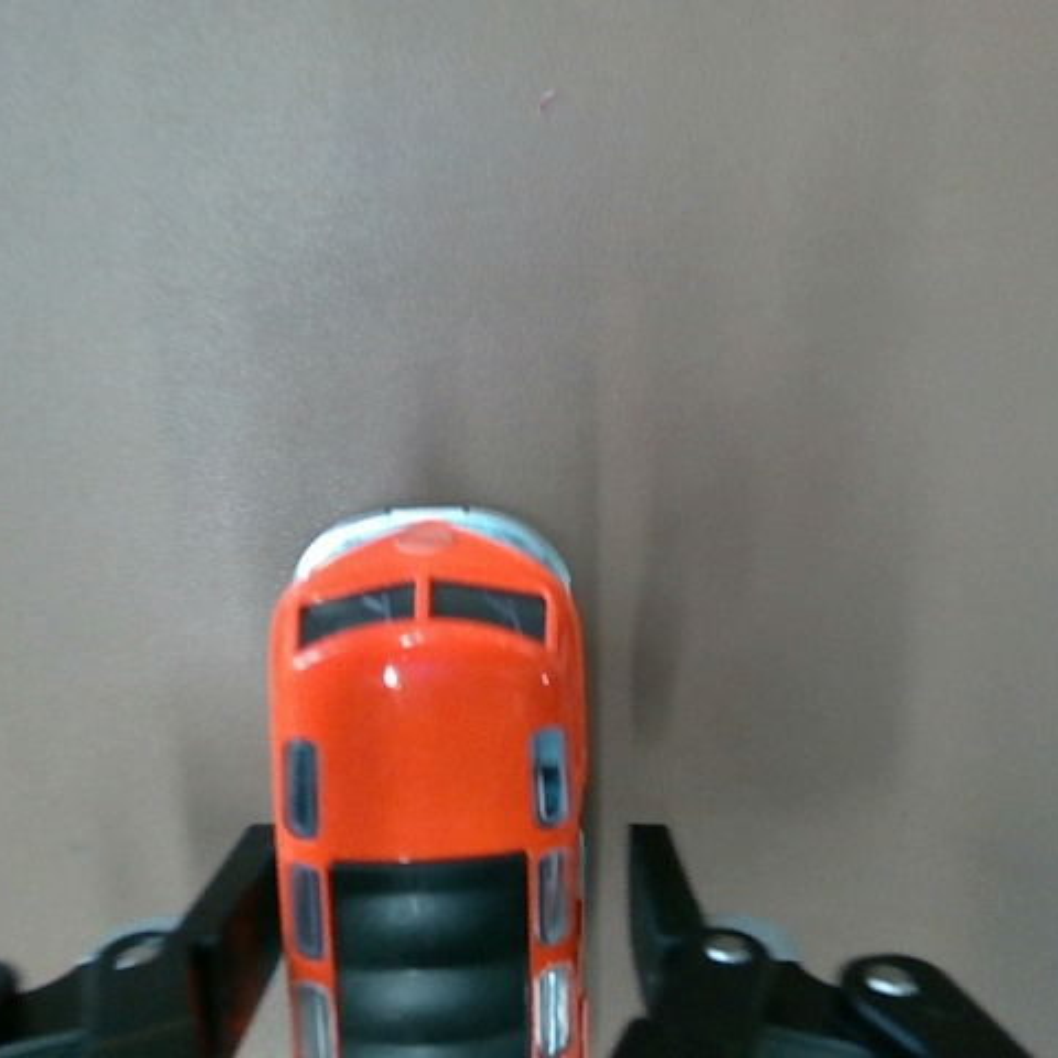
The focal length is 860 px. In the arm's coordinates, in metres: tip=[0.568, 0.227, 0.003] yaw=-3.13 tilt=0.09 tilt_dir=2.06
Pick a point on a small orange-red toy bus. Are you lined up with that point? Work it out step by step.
Small orange-red toy bus: pixel (428, 726)
Going straight down, the gripper lands at: (458, 861)
Offset right in the picture ≈ -0.002 m
Offset up in the picture ≈ 0.042 m
Picture right, in the arm's axes = (cos(yaw), sin(yaw)) = (cos(-3.13), sin(-3.13)) = (-1.000, -0.012)
Picture up, in the arm's axes = (-sin(yaw), cos(yaw)) = (0.012, -1.000)
Move = offset right × picture right + offset up × picture up = -0.002 × (-1.000, -0.012) + 0.042 × (0.012, -1.000) = (0.003, -0.042) m
Goal = tip + move = (0.568, 0.227) + (0.003, -0.042) = (0.571, 0.185) m
Length of the move = √(0.003² + (-0.042)²) = 0.042 m
Lined up (within 0.02 m)? 0.042 ≥ 0.02, so no
